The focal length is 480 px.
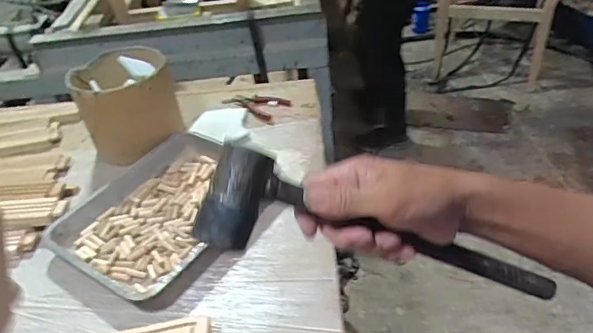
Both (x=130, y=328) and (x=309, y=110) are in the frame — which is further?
(x=309, y=110)

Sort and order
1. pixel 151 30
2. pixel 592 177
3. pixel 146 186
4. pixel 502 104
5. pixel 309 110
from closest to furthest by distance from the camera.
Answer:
pixel 146 186
pixel 309 110
pixel 151 30
pixel 592 177
pixel 502 104

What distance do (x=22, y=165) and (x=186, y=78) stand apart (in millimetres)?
707

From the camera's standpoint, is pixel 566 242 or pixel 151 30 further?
pixel 151 30

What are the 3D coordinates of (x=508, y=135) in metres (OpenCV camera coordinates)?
(1.024, -0.150, 2.321)

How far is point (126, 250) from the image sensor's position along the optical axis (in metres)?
0.863

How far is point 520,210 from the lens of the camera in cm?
38.9

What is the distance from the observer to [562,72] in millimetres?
2519

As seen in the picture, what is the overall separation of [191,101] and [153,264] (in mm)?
555

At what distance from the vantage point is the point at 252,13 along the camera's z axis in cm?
153.9

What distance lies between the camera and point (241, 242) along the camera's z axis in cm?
37.5

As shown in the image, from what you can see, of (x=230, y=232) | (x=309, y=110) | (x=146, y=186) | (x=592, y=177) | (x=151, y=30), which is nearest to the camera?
(x=230, y=232)

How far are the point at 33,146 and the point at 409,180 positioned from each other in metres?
1.038

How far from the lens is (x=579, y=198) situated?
399 millimetres

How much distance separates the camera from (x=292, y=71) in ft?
5.267

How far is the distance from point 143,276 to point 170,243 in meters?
0.076

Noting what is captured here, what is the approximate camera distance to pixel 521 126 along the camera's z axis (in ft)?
7.622

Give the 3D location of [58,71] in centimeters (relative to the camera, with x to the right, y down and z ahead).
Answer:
(-79.6, -32.0, 160.7)

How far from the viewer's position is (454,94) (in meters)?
2.517

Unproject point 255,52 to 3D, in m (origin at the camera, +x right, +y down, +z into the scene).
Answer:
(-0.129, -0.366, 1.534)

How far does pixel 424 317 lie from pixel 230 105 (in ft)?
3.111

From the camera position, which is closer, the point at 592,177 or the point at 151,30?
the point at 151,30

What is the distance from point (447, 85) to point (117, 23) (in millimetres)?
1709
